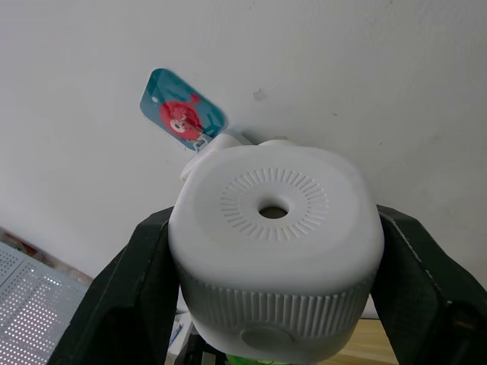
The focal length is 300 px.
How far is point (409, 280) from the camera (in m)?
0.07
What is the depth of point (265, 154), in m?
0.09
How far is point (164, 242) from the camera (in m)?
0.07
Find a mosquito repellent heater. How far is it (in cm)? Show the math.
Position in the image: (276, 239)
Edge pixels: (170, 241), (378, 263)
Apparent size = sqrt((378 - 170)^2 + (263 - 241)^2) = 209 px
Actual size ≈ 4.9 cm
Depth = focal length * actual size / apparent size = 300 * 4.9 / 209 = 7.0 cm
